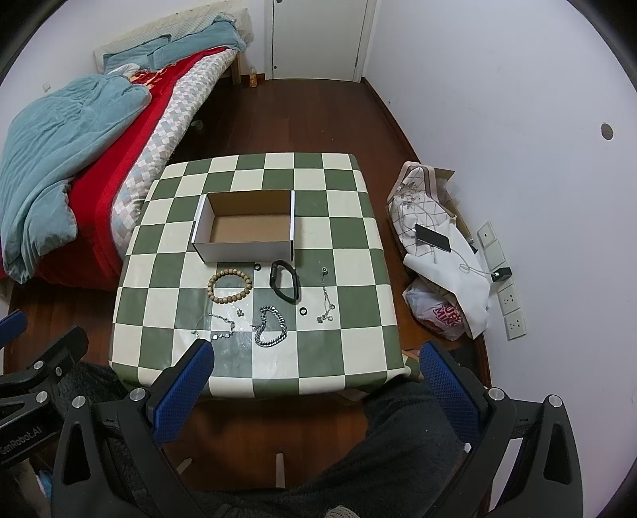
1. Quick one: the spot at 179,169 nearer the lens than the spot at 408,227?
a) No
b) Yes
b
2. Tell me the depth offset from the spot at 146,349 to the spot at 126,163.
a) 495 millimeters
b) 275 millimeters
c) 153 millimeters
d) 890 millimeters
c
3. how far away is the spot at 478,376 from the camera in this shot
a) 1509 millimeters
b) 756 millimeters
b
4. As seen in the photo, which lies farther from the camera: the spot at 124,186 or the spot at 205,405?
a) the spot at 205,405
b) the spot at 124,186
a
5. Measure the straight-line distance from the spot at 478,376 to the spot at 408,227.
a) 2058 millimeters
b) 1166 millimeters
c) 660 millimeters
c
